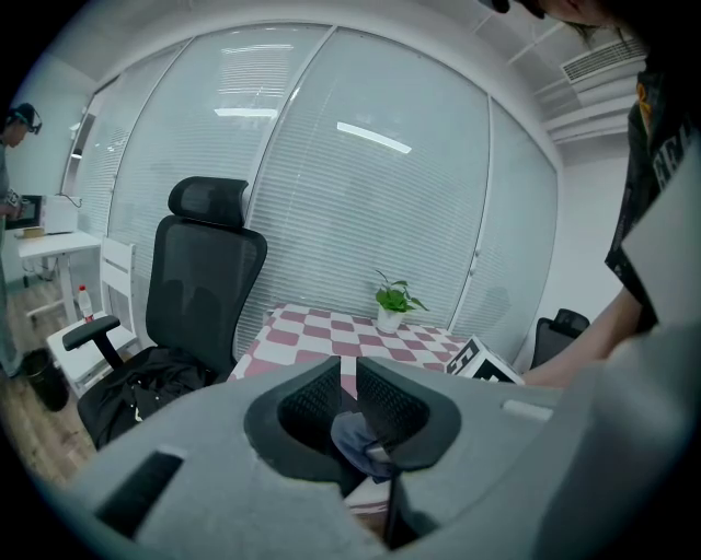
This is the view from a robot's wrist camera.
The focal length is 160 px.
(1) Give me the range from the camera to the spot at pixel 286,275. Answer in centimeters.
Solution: Close to 67.1 centimeters.
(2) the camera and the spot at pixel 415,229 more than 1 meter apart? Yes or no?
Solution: no
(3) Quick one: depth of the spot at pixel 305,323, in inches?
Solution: 21.1 inches from the camera.
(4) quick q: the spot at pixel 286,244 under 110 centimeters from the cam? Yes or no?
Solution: yes
